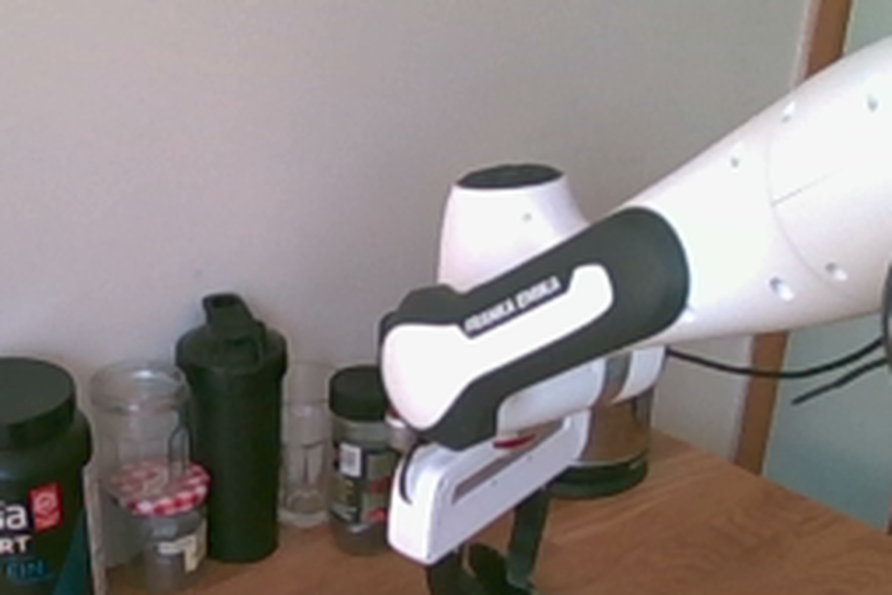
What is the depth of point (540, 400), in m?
0.81
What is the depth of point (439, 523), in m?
0.95
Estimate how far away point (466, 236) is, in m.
0.88
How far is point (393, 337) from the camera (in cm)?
82.1
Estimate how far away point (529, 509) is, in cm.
105.6
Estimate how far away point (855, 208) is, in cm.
56.0
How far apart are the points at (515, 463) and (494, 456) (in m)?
0.03
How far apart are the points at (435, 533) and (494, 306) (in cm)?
24.9
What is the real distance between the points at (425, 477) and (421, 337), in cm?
15.6
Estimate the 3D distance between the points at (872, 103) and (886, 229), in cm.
5.0
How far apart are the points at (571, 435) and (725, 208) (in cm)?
42.2
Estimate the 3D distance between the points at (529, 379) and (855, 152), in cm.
21.9
